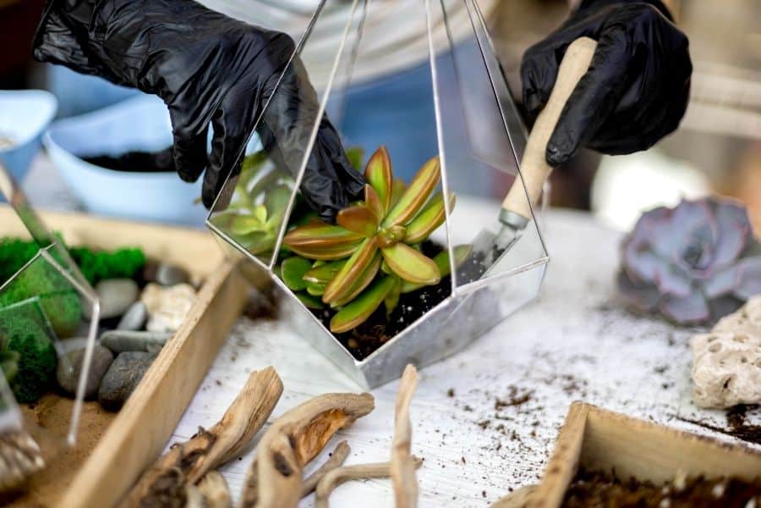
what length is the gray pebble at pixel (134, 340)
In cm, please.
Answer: About 4.7 cm.
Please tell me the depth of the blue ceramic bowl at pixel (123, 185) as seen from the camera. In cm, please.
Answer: About 83.8 cm.
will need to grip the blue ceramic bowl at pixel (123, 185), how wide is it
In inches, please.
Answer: About 5.3 in.
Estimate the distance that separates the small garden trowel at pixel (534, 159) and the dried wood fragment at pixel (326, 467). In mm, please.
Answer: About 238 mm.
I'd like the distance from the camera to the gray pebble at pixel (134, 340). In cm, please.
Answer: About 73.9 cm.
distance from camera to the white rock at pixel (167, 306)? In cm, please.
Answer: About 77.7 cm.
